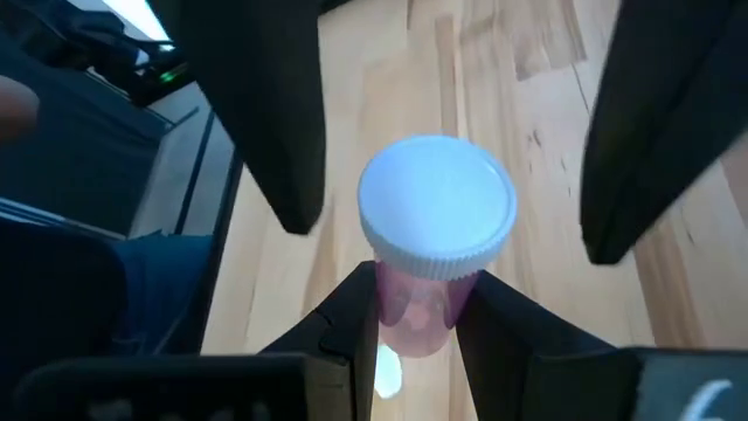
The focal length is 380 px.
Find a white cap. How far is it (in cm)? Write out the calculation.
Location: (437, 198)
Endpoints: (359, 208), (516, 208)
Size in the image = 516 − 359 = 157 px
True size ≈ 2.6 cm
Depth = focal length × true size ÷ size in the image = 380 × 2.6 ÷ 157 = 6.3 cm
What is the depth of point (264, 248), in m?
0.320
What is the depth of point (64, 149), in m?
1.862
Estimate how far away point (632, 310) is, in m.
0.177
